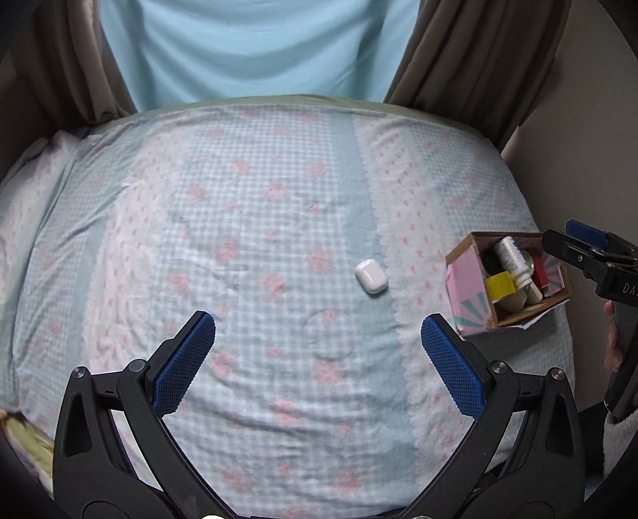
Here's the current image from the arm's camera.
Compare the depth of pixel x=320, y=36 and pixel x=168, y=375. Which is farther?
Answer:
Pixel x=320, y=36
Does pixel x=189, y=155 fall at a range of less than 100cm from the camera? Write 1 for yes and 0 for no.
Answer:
1
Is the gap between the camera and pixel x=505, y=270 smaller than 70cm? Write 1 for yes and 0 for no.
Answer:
1
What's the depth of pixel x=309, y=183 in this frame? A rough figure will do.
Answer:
51cm
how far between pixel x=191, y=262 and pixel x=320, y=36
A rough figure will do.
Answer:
88cm
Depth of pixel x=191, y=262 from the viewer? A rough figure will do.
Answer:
40cm
